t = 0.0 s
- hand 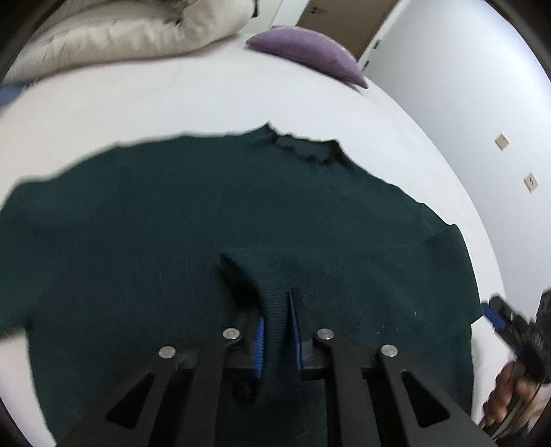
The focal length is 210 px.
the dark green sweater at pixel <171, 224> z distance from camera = 0.13 m.
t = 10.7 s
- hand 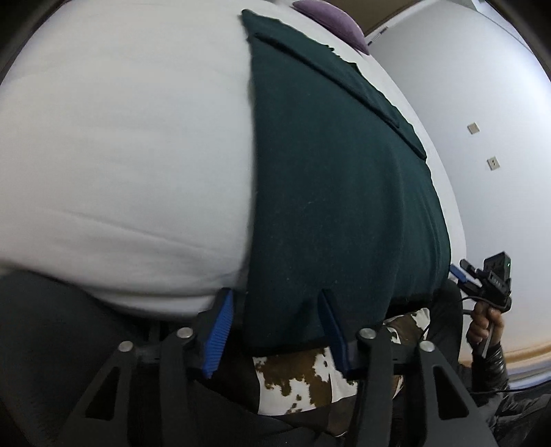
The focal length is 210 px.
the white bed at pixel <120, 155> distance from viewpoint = 0.08 m.
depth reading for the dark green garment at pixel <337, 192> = 0.15 m.
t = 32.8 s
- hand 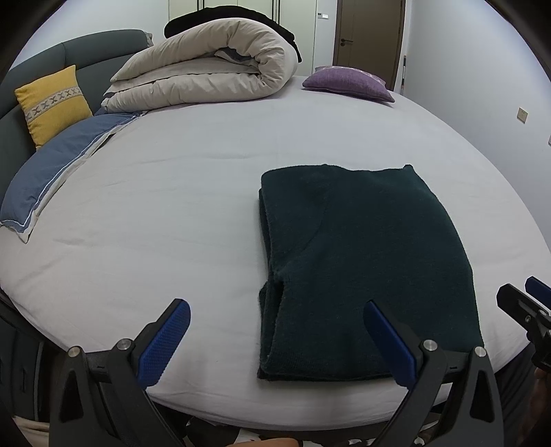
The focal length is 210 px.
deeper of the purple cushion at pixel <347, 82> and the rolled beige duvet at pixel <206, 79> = The purple cushion.
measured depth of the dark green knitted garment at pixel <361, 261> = 0.18 m.
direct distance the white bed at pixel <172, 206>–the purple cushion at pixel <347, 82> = 0.91 m.
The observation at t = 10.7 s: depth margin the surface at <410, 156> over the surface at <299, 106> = 0.18 m.
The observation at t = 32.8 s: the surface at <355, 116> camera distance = 0.56 m.
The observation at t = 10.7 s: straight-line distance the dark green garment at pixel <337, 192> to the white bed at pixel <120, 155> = 0.14 m.
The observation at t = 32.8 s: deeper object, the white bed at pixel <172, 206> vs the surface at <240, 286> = The white bed at pixel <172, 206>.
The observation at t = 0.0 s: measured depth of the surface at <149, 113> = 0.18 m.
